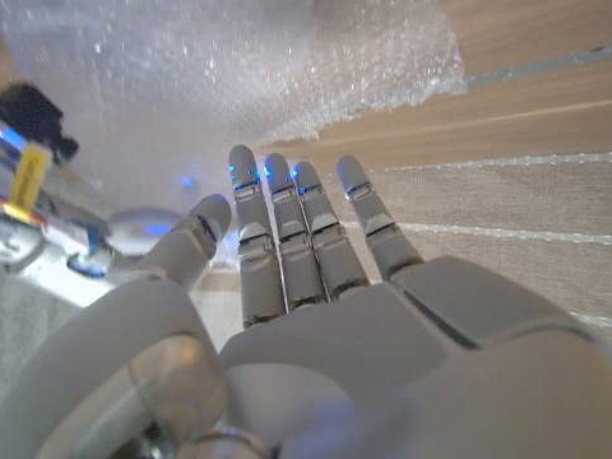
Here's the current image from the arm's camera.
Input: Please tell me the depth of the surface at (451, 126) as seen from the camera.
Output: About 38.4 centimetres
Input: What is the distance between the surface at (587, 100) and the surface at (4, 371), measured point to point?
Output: About 120.1 centimetres
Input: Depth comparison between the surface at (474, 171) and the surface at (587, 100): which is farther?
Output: The surface at (474, 171)
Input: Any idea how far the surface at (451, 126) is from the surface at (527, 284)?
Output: About 28.2 centimetres
